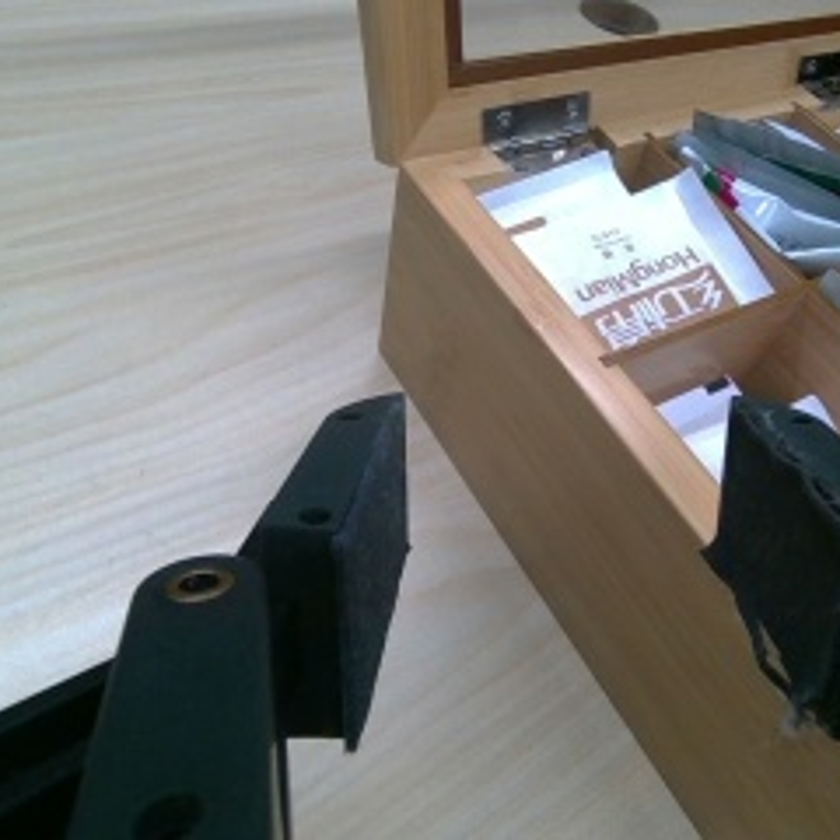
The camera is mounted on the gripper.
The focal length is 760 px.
Is the hinge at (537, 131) too wide to be grasped by fingers that can open only to 30 millimeters?
nope
So if the hinge at (537, 131) were to go to where the lid at (463, 57) is, what's that move in the camera's left/right, up/down and forward/back? Measure in millimeters.
20 millimeters to the left, 12 millimeters up, 20 millimeters back
